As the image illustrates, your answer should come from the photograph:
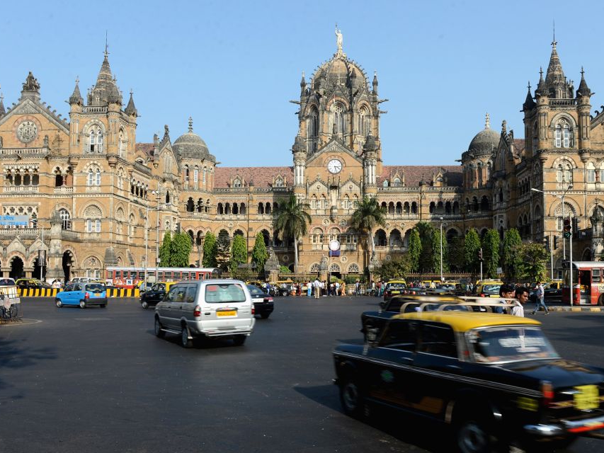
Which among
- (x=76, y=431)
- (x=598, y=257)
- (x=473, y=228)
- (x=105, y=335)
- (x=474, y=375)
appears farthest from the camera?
(x=473, y=228)

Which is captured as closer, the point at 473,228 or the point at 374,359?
the point at 374,359

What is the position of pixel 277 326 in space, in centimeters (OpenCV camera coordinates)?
(-94, 383, 2384)

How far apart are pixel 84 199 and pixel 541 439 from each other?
63582mm

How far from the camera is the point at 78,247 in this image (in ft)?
206

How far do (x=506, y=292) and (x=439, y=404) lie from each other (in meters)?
14.9

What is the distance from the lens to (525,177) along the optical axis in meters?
65.2

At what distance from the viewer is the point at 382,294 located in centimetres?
4962

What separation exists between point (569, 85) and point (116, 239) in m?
50.4

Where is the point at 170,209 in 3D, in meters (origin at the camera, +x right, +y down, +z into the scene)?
(-16.32, -2.06, 78.30)

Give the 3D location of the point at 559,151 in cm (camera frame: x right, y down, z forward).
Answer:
(2478, -725, 5847)

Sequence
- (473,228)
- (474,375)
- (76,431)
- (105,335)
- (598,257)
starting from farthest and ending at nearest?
(473,228) > (598,257) > (105,335) > (76,431) > (474,375)

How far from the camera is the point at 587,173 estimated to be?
193 feet

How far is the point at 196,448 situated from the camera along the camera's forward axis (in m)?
7.68

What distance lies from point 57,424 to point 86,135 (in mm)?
60641

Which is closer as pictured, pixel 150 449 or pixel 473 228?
pixel 150 449

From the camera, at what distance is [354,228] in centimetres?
7588

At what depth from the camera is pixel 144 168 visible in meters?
71.9

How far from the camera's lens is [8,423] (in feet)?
29.5

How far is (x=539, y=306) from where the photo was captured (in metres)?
33.2

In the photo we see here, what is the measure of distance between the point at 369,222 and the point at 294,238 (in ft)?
32.1

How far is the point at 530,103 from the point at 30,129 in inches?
2068

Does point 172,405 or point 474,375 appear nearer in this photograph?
point 474,375
